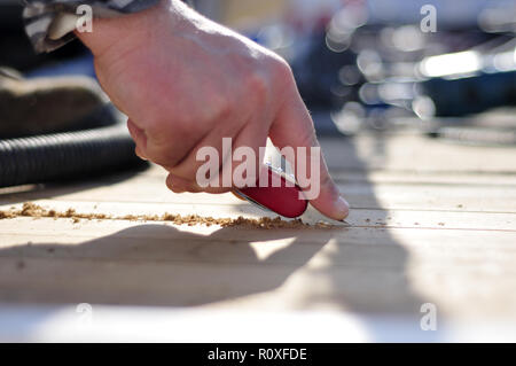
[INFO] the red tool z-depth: 54 cm
